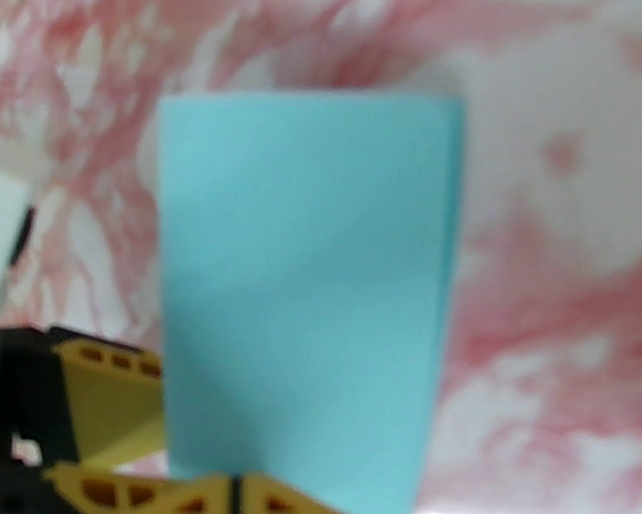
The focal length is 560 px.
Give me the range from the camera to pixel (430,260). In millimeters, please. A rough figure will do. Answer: 136
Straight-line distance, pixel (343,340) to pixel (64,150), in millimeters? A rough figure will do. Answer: 214
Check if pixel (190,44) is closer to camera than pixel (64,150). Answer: Yes.
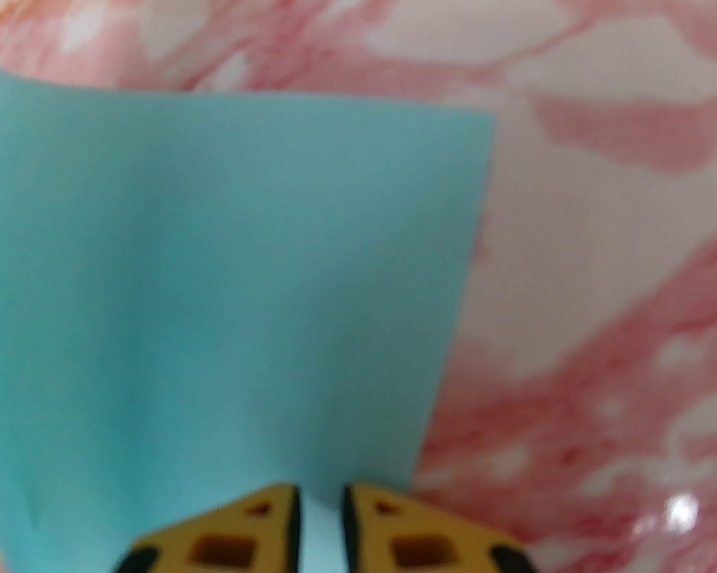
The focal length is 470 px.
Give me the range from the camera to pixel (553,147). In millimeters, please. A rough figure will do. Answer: 71
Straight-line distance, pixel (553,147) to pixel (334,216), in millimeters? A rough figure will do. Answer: 43
